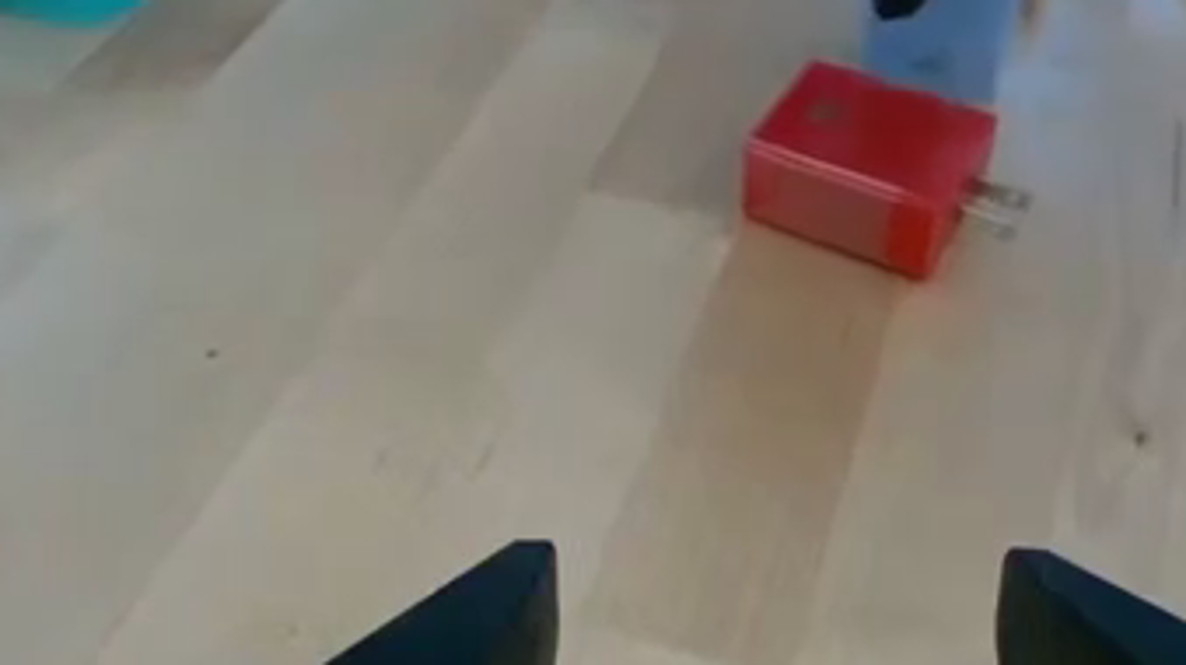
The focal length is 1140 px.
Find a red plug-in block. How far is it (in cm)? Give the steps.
Position in the image: (862, 155)
Endpoints: (761, 127), (962, 199)
Size in the image = √((962 - 761)² + (199 - 127)²) = 214 px
Physical size ≈ 5.6 cm
Depth = focal length × physical size / size in the image = 1140 × 5.6 / 214 = 29.8 cm
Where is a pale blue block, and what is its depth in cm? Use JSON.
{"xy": [932, 50], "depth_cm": 34.6}
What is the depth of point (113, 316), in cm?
30.5
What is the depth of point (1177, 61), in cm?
36.3
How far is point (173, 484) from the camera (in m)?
0.270
